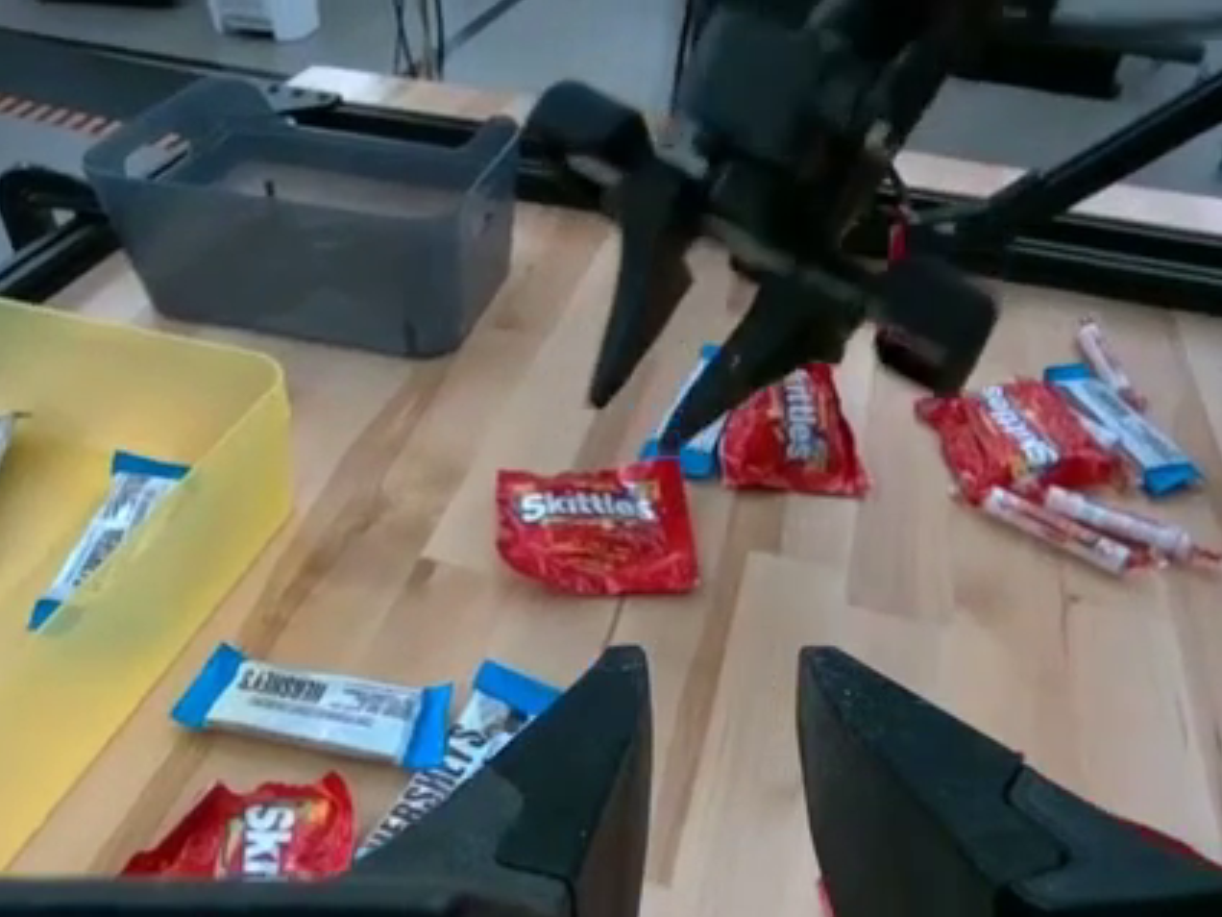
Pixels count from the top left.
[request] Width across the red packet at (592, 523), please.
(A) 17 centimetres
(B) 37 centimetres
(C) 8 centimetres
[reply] C
